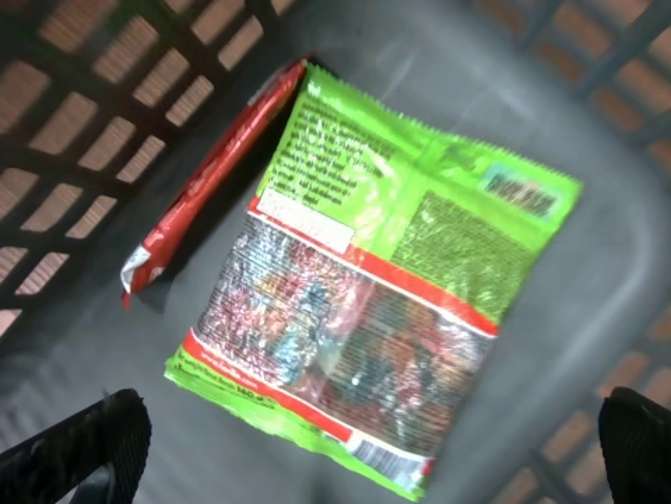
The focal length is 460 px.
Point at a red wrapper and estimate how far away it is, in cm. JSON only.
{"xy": [147, 261], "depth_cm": 21.3}
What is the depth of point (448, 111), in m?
0.230
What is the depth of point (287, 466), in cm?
23.3
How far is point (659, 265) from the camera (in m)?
0.217
